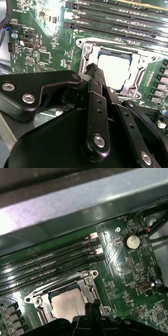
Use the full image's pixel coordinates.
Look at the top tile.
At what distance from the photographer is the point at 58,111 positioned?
22.0 cm

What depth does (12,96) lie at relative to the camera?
0.229 ft

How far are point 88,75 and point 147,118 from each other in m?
0.075

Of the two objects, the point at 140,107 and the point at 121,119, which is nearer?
the point at 121,119

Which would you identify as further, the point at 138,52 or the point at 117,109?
the point at 138,52

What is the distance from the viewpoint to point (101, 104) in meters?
0.094

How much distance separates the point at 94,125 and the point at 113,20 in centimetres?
13.1

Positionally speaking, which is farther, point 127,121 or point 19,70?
point 19,70

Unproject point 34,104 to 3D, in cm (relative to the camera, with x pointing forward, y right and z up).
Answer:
(7.2, -2.6, -1.1)

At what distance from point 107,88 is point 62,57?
88 millimetres

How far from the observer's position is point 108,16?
0.157 metres

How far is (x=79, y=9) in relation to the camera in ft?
0.510

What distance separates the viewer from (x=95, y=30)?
0.166m

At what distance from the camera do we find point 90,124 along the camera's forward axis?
0.072m

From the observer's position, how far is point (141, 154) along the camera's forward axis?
0.220ft

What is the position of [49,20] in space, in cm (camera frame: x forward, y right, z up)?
(17.1, -4.3, 7.8)

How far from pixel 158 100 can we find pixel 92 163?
16.3 cm
